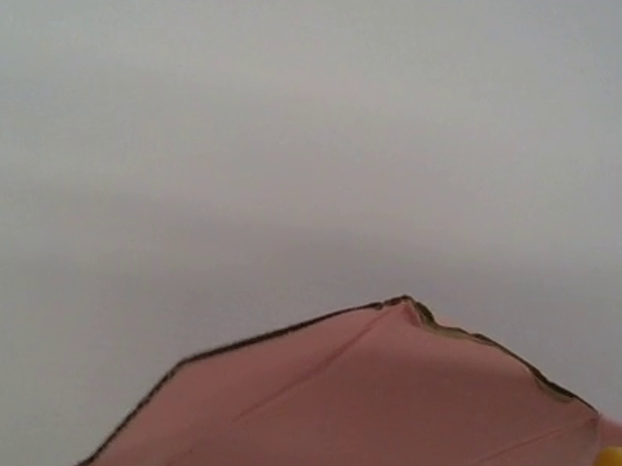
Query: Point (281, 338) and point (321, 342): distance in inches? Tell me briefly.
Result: Looks like 1.0 inches.
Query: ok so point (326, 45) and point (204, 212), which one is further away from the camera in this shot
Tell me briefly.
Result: Point (326, 45) is the farther one.
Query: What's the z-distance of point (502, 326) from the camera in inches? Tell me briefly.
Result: Close to 12.0 inches.
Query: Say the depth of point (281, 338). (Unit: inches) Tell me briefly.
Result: Estimated at 10.6 inches.
